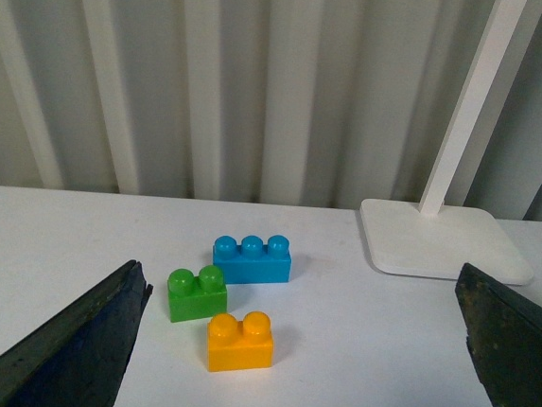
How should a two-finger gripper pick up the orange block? Lower the open fingers around its opposite sides, close them gently and lift straight up.
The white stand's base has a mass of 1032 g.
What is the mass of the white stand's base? The mass of the white stand's base is 1032 g.
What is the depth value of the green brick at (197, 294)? Roughly 16.2 inches from the viewpoint.
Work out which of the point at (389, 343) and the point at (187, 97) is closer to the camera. The point at (389, 343) is closer.
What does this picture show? Three toy blocks, coloured blue, green and orange, sit on a white table between two dark gripper fingers, with a white post on a flat base and a pale curtain behind.
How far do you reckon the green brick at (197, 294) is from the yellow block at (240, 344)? Roughly 3.1 inches in a straight line.
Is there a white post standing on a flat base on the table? Yes, there is.
